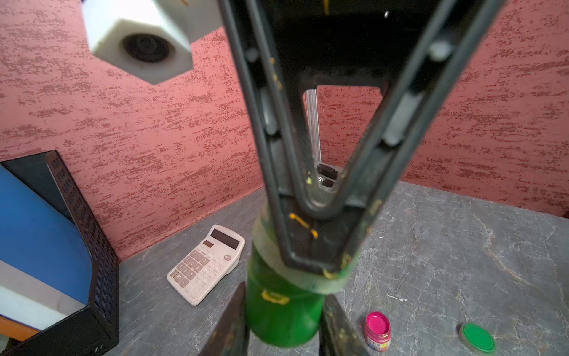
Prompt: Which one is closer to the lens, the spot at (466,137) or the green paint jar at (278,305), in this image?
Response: green paint jar at (278,305)

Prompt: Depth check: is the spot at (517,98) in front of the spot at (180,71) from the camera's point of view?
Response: Nope

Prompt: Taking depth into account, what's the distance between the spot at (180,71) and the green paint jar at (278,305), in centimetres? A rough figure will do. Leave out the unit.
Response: 11

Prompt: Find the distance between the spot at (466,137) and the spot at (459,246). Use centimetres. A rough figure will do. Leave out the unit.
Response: 31

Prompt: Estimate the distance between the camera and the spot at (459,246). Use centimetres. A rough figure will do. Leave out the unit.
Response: 39

